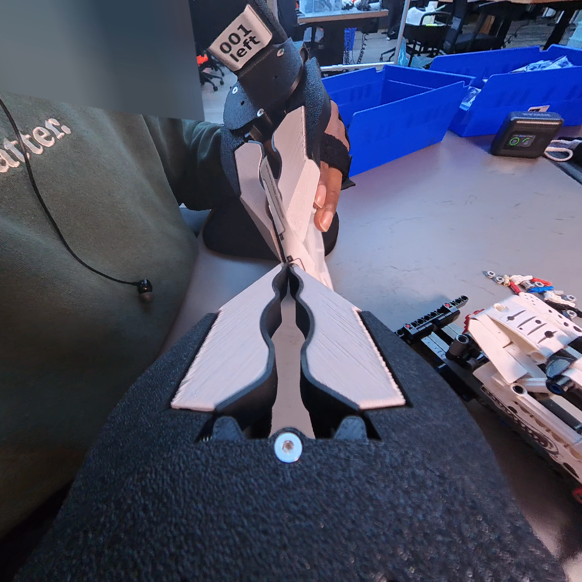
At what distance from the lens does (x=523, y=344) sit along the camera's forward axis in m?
0.146

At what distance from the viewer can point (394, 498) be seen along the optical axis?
0.147ft

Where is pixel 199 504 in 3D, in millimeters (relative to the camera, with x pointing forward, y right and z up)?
(44, -16, -38)

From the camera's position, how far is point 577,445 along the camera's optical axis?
118mm

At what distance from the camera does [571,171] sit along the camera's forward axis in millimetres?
402

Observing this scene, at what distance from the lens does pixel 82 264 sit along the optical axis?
0.593ft

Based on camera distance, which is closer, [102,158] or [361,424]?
[361,424]

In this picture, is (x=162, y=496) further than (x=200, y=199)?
No

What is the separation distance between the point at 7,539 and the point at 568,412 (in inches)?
12.97

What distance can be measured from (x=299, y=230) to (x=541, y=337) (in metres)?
0.157

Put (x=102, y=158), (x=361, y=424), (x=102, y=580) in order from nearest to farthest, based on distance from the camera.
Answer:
(x=102, y=580), (x=361, y=424), (x=102, y=158)

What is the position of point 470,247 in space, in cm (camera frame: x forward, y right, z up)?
(30.5, 22.4, 5.4)

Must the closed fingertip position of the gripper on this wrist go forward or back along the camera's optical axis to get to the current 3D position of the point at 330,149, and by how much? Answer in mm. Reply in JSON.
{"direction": "forward", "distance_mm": 23}

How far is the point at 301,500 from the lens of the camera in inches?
1.75

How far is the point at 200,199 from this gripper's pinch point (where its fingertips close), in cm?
29.4

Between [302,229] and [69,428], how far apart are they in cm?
20.7

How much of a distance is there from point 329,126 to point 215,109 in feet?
12.496

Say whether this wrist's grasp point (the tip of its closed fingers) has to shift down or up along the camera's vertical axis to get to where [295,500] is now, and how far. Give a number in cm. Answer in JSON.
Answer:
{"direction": "down", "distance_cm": 5.2}

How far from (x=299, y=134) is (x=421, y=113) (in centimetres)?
39.6

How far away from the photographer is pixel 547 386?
0.126m

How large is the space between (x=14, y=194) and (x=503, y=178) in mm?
592

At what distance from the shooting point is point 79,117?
0.196 metres

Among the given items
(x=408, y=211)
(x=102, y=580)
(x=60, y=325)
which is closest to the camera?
(x=102, y=580)

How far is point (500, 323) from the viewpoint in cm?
15.4

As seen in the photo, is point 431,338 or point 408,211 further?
point 408,211

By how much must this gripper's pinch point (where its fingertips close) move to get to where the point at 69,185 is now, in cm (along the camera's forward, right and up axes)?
(2.8, -16.4, 6.4)

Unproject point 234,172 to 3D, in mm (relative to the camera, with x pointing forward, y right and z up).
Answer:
(185, -43, 90)
